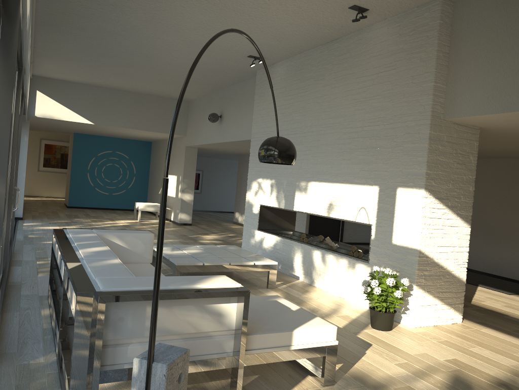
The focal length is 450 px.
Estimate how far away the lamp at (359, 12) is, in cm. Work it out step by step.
Edges: (349, 9), (368, 9)
Actual size ≈ 19.2 cm
Size in the image = 368 − 349 = 19 px
Depth = focal length × actual size ÷ size in the image = 450 × 19.2 ÷ 19 = 454.7 cm
